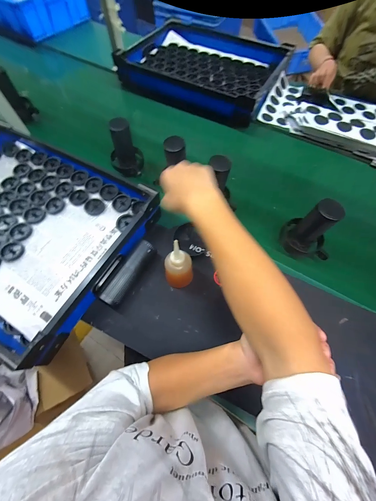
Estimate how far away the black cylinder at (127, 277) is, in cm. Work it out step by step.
Opposite edges: (151, 244), (106, 303)
Physical span ≈ 17.6 cm
Apparent span = √((151 - 106)² + (303 - 244)²) = 74 px
Focal length ≈ 210 px
Depth = focal length × physical span / apparent span = 210 × 17.6 / 74 = 49.9 cm
